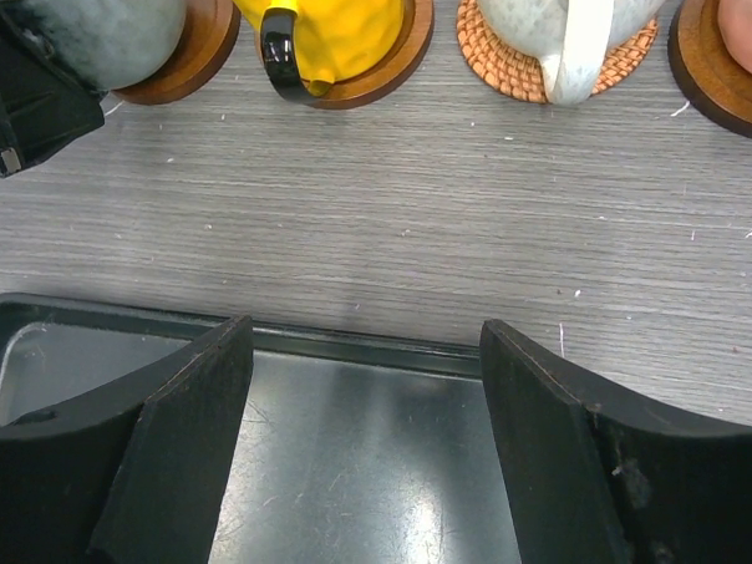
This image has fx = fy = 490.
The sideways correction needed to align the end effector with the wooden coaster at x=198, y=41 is 4.2 inches left.
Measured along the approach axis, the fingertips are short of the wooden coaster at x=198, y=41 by 8.8 inches.
